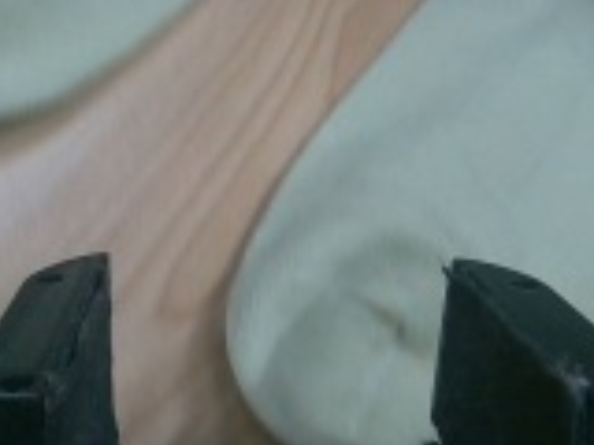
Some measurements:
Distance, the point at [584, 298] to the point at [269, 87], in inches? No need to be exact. 3 in.
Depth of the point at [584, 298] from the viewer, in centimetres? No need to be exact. 16 cm.
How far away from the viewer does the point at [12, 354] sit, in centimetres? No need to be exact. 8 cm.
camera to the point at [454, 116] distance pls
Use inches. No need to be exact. 7 in.
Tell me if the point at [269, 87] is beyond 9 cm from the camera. Yes.
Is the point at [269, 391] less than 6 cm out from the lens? No.
